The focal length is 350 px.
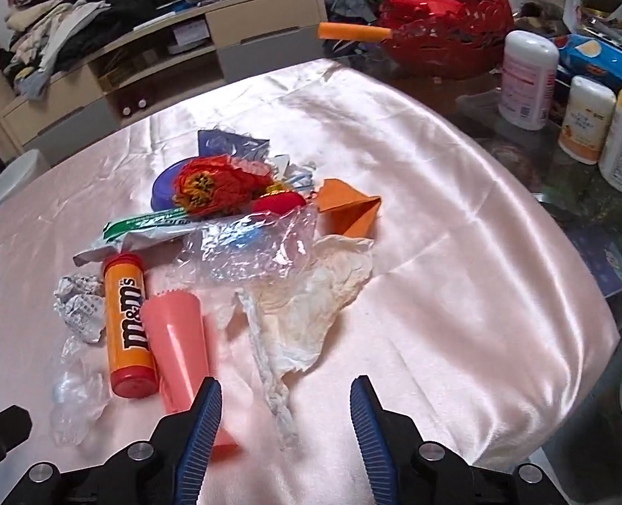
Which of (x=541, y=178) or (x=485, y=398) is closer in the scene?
(x=485, y=398)

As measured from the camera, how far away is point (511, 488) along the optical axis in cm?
5.9

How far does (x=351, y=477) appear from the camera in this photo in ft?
0.44

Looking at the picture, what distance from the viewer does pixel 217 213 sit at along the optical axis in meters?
0.24

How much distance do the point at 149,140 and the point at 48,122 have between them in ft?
4.10

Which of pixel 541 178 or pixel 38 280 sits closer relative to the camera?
pixel 38 280

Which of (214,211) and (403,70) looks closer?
(214,211)

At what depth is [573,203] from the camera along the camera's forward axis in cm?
33.1

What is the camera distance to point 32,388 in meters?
0.18

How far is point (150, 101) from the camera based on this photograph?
1.39 m

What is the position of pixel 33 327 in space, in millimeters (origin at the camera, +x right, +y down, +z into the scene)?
(-236, 55, 221)

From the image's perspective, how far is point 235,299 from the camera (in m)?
0.21

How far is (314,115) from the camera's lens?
35.5 cm

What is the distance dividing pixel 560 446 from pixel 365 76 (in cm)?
63.0

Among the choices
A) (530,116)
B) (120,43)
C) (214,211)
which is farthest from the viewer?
(120,43)

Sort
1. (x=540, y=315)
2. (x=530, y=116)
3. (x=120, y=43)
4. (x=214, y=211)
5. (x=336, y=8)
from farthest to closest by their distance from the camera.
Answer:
1. (x=336, y=8)
2. (x=120, y=43)
3. (x=530, y=116)
4. (x=214, y=211)
5. (x=540, y=315)

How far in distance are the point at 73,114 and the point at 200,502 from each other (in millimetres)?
1590

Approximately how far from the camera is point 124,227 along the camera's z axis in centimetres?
24.7

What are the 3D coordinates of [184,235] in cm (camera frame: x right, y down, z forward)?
(-8.7, -1.3, 22.7)

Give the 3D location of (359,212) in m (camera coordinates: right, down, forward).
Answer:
(0.030, -0.026, 0.216)

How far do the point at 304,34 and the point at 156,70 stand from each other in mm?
648

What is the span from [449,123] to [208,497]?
12.81 inches

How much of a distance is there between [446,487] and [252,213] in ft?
0.63
